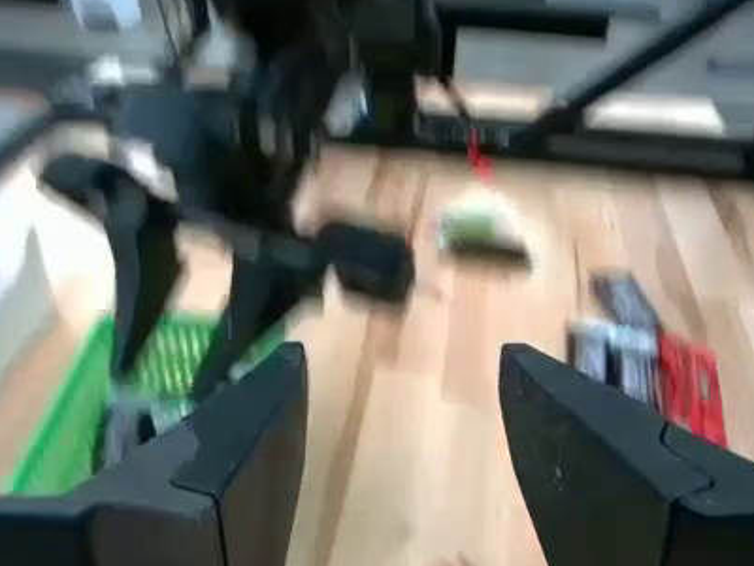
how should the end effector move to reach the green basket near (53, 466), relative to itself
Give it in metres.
0.16 m to the left, 0.14 m down, 0.15 m forward.
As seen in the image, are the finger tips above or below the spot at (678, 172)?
Below.
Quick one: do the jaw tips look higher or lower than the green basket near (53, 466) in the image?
Higher.
